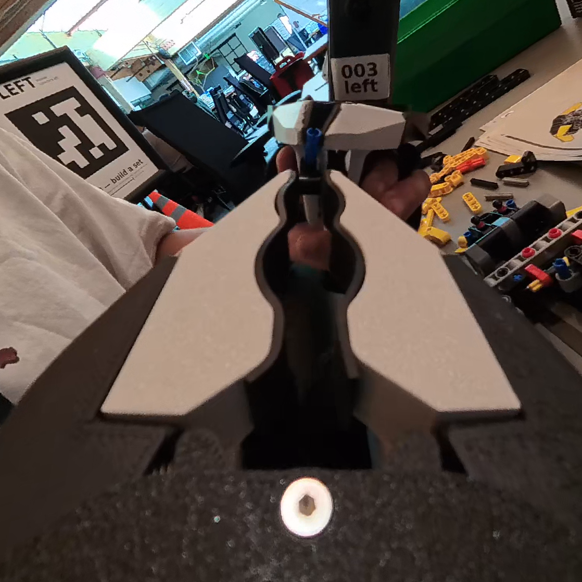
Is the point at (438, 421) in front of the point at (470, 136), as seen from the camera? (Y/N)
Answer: Y.
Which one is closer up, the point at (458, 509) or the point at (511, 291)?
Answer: point at (458, 509)
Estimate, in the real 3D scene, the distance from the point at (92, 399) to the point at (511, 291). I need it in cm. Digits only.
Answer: 18.7
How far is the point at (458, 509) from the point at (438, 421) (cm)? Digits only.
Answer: 1.4
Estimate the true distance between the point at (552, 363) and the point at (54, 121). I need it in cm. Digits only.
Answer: 86.0
